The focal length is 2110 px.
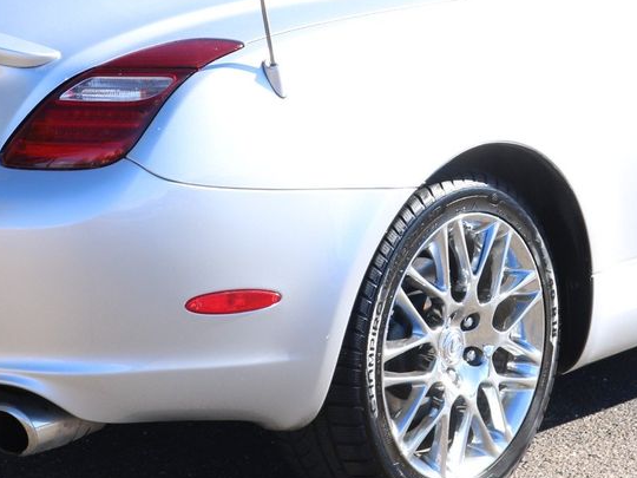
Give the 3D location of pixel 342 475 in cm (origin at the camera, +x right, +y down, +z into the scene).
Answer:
(5, 44, 398)

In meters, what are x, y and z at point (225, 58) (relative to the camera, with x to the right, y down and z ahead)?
(-0.16, -0.32, 3.68)

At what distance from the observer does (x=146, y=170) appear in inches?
141

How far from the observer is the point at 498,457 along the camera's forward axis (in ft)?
13.8

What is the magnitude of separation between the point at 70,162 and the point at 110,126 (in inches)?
3.6

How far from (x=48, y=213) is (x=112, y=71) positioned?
0.28m

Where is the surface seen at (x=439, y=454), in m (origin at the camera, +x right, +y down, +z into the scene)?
(0.23, 0.41, 4.09)

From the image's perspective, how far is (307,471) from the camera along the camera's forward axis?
159 inches

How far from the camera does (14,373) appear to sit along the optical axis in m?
3.63

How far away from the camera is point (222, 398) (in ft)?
12.3

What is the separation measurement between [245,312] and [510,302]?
717mm

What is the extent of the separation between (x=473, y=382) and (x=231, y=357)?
0.64 metres

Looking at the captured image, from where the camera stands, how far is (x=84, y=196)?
3.56 m

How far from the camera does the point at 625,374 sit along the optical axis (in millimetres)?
4994

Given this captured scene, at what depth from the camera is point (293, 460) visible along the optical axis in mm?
4030

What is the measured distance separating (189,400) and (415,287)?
524 mm

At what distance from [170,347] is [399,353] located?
515 millimetres

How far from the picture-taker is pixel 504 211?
13.4ft
